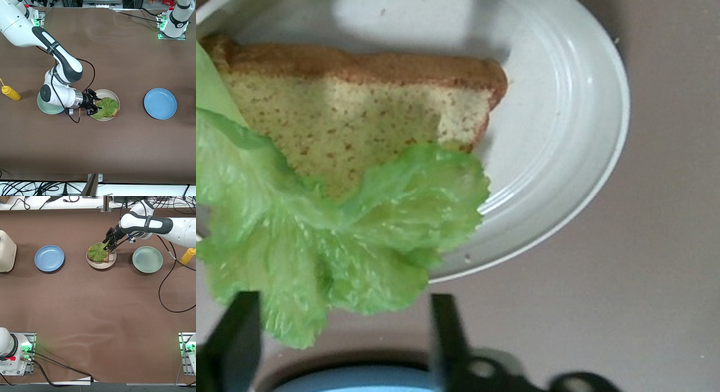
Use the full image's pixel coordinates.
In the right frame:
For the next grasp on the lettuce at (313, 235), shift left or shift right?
For the lettuce at (313, 235), it's left.

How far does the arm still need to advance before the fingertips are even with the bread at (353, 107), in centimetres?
About 4.0 centimetres along the axis.

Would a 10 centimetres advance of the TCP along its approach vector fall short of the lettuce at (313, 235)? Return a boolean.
False

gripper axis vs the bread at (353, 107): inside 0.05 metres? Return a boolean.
False

